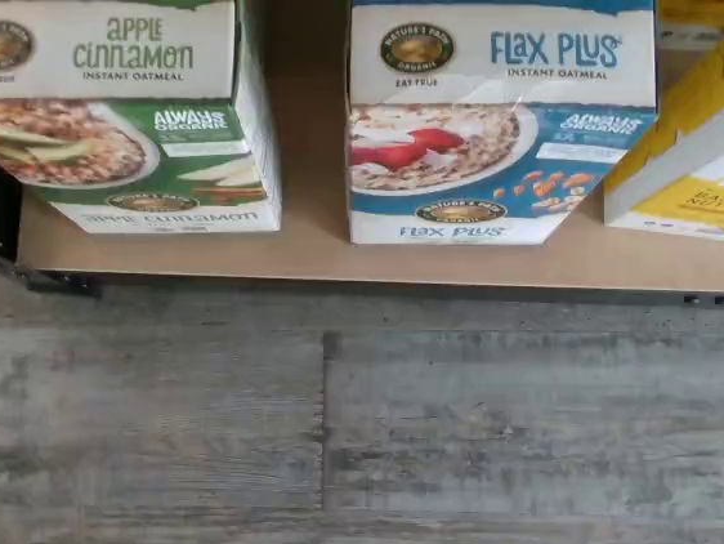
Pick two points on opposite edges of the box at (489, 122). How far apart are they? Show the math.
Physical size ≈ 12.1 cm
Opposite edges: (349, 122), (652, 122)
Apparent size = 652 − 349 = 303 px
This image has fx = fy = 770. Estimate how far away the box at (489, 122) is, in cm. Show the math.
Depth = focal length × physical size / apparent size = 770 × 12.1 / 303 = 30.7 cm
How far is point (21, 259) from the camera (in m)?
0.51
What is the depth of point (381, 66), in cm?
31.2
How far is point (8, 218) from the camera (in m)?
0.50
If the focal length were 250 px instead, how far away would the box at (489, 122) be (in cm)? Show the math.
Depth = focal length × physical size / apparent size = 250 × 12.1 / 303 = 10.0 cm
